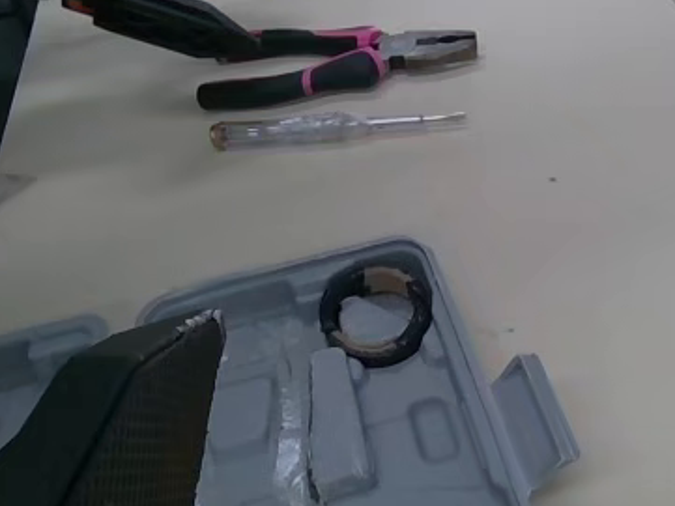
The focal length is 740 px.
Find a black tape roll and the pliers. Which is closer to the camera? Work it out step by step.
Black tape roll: at (365, 279), depth: about 30.7 cm
Pliers: at (361, 53), depth: about 41.9 cm
Comparison: 30.7 < 41.9
Closer to the camera: black tape roll
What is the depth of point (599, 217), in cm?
33.9
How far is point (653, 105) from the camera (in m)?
0.393
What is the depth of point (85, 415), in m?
0.069
